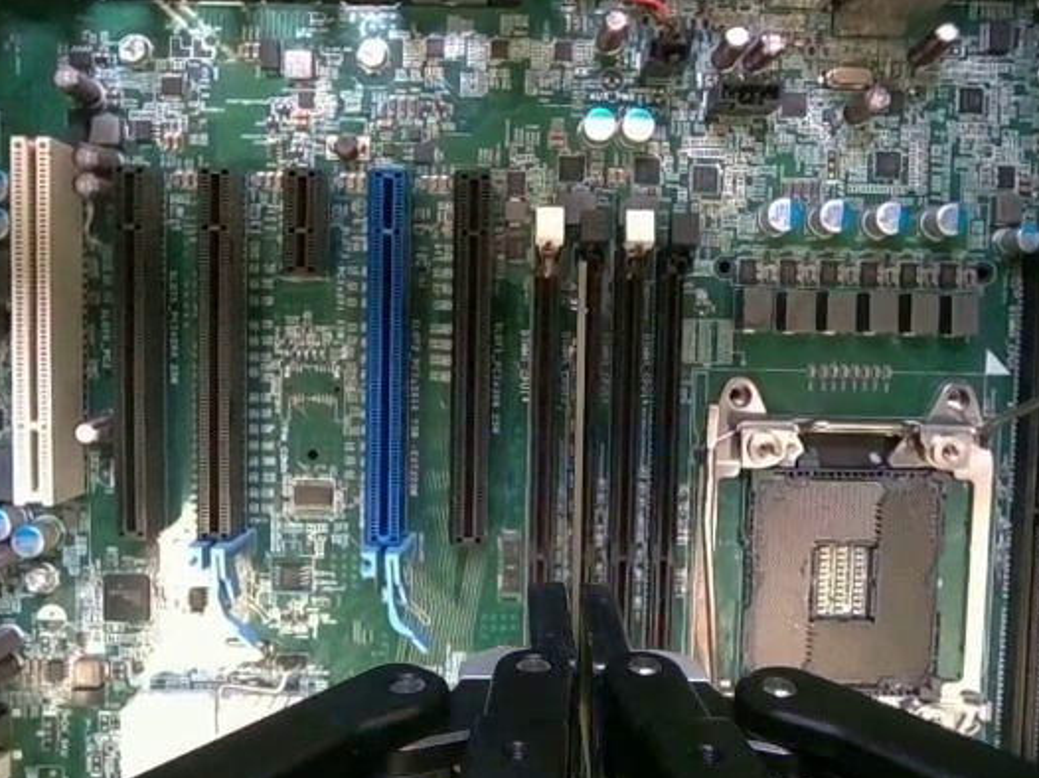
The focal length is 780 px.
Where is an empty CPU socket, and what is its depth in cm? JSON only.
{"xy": [848, 567], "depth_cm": 19.9}
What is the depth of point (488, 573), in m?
0.198
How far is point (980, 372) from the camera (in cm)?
19.7
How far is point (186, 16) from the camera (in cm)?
19.1
